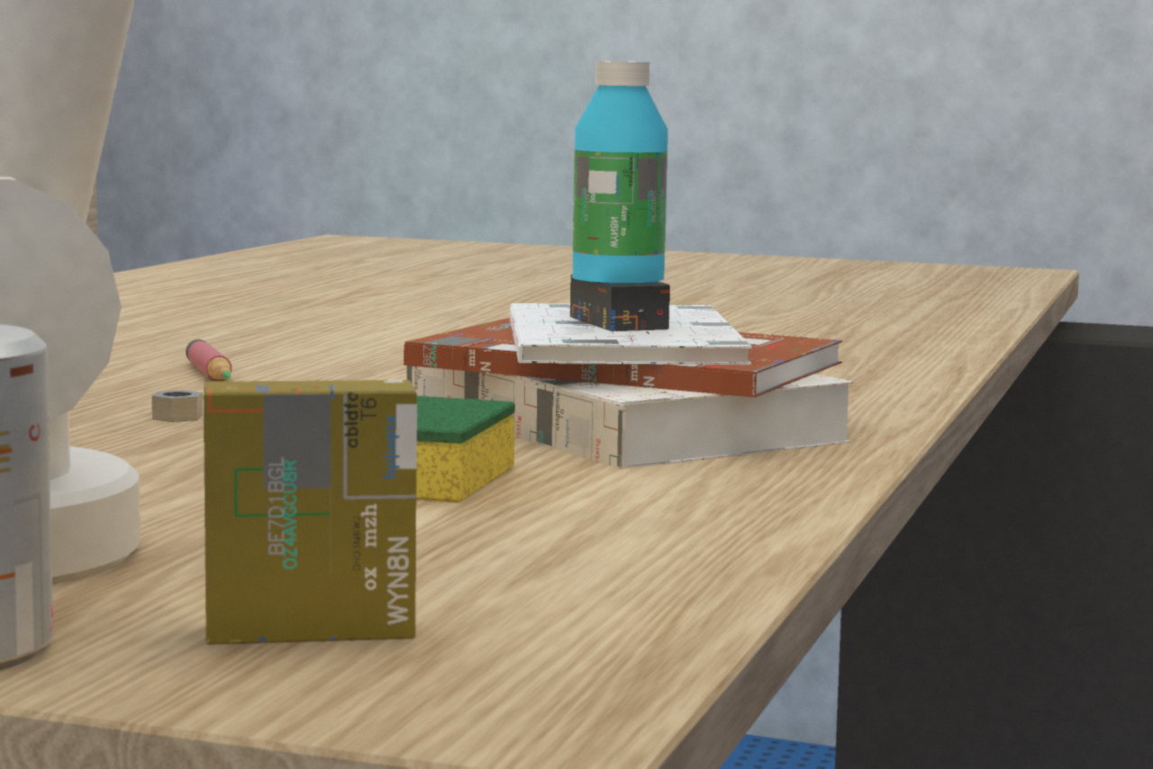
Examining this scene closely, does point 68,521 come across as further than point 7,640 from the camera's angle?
Yes

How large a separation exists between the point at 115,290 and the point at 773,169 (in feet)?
8.372

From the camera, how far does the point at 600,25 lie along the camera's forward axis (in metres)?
3.357

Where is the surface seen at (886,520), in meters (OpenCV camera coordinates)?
(0.150, 0.066, 1.001)

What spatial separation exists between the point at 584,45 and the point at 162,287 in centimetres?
167.9

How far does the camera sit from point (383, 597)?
732mm

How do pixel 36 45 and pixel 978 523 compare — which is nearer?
pixel 36 45

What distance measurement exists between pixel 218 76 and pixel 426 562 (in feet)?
9.519

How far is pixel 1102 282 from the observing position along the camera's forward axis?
10.247 ft

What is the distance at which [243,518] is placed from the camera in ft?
2.360

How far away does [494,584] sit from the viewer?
0.814 meters

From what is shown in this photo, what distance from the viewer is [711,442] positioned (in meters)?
1.079

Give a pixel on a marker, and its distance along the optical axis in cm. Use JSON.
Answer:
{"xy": [209, 360], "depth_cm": 129.5}

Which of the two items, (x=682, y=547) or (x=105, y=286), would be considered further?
(x=682, y=547)

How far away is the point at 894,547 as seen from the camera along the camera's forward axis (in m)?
2.016

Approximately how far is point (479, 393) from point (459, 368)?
2.5 centimetres

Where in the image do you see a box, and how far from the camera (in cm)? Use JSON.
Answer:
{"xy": [310, 511], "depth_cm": 72.3}

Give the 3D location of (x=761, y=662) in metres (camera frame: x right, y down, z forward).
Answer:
(0.067, 0.100, 0.744)

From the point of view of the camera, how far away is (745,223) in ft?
10.874
